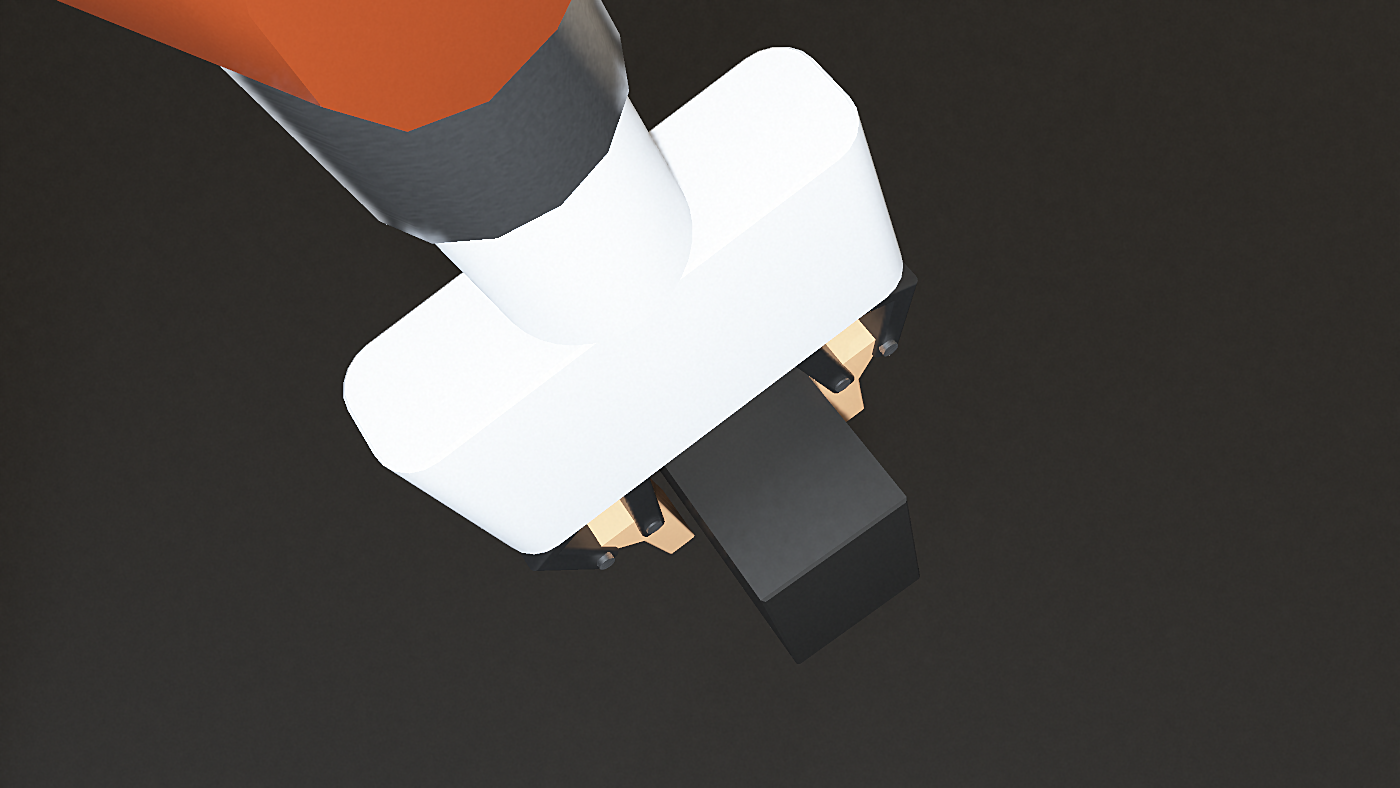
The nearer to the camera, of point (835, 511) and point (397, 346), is point (397, 346).
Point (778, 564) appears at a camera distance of 12.8 in.
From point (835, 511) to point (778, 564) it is 0.8 in.
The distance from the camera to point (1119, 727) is 29.5 in.
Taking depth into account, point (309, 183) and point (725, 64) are 24.2 in apart.
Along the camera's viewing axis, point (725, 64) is 64.0 in out.
